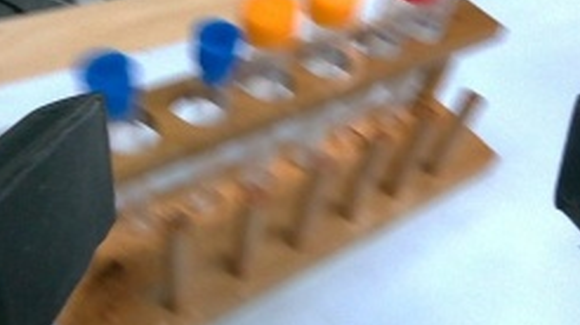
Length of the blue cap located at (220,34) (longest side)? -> About 0.022m
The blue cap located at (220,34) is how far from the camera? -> About 0.167m
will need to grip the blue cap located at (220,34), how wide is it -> About 0.013m
